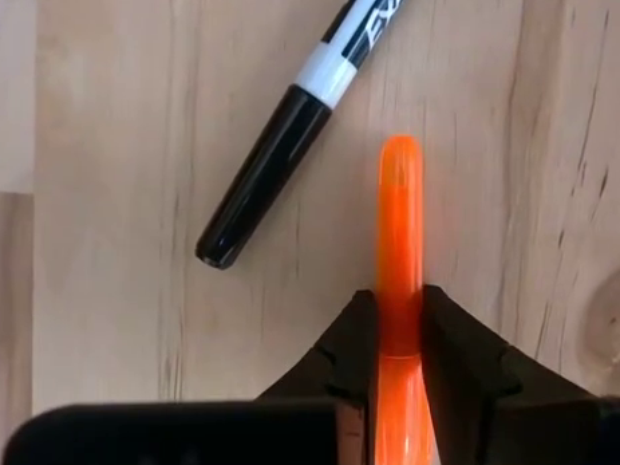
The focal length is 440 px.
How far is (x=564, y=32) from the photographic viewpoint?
66 millimetres

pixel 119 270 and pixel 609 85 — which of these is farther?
pixel 119 270

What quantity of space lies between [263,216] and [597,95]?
0.061 metres

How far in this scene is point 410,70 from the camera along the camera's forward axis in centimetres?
7.1

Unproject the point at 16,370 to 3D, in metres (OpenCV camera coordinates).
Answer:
(-0.059, 0.028, 0.096)

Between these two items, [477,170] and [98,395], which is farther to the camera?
[98,395]

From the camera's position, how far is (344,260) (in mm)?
79

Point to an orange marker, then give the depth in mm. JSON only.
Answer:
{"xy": [401, 221], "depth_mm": 75}

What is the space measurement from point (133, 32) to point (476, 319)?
0.077m

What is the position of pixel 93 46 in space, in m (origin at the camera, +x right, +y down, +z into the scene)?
(-0.037, -0.032, 0.080)

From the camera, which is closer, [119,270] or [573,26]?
[573,26]

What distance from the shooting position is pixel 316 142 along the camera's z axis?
78mm

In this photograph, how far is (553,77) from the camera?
0.221 feet

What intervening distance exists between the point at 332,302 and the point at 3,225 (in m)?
0.064

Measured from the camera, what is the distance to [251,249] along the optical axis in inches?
3.25

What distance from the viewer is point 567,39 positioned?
0.216 feet

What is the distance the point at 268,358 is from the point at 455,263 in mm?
39

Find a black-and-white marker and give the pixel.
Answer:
(305, 113)

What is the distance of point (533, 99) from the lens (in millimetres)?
69
